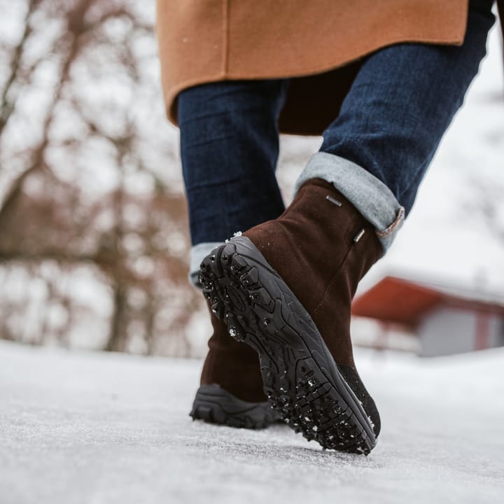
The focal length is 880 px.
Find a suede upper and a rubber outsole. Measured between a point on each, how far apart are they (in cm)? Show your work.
Suede upper: at (321, 258), depth ≈ 94.9 cm
Rubber outsole: at (285, 347), depth ≈ 89.1 cm
Gap in the image plane ≈ 9.9 cm
Depth gap = 94.9 − 89.1 = 5.8 cm
Total distance = √(gap in the image plane² + depth gap²) = √(9.9² + 5.8²) = 11.5 cm
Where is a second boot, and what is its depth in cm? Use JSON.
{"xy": [231, 383], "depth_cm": 111.1}
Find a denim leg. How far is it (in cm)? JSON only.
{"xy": [229, 159], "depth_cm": 112.5}
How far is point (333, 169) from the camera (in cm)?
97.0
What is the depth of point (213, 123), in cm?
113.4
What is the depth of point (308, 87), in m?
1.26
